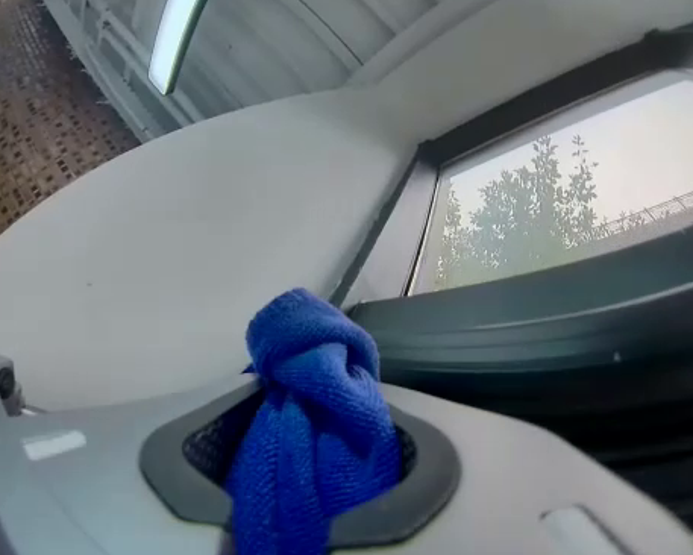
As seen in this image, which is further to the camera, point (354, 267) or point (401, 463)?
point (354, 267)

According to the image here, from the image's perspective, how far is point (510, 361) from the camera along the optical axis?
0.096 meters

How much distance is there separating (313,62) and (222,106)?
779 mm

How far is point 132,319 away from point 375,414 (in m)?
0.186

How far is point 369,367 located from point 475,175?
0.791 metres

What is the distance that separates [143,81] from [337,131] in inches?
72.67

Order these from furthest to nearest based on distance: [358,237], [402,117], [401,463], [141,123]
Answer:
[141,123], [402,117], [358,237], [401,463]

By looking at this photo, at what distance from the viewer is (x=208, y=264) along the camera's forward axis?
18.9 centimetres

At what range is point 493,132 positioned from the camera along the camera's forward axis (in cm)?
62.4

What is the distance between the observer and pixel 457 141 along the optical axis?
709 mm

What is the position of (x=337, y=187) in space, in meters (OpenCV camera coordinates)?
(-0.012, -0.147, 0.358)

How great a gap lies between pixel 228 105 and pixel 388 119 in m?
1.261

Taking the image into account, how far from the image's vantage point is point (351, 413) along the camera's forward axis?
2.82 inches

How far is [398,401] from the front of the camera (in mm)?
83

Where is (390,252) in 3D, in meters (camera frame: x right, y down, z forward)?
(0.068, -0.038, 0.353)

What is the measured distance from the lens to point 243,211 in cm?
22.8

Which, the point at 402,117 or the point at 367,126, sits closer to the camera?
the point at 367,126

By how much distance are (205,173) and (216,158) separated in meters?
0.027

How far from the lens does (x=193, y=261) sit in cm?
17.9

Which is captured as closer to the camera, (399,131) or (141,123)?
(399,131)

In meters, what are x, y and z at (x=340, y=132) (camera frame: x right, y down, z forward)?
(-0.004, -0.291, 0.416)

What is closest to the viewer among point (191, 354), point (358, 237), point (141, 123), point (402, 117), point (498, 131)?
point (191, 354)

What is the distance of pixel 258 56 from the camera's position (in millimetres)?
911
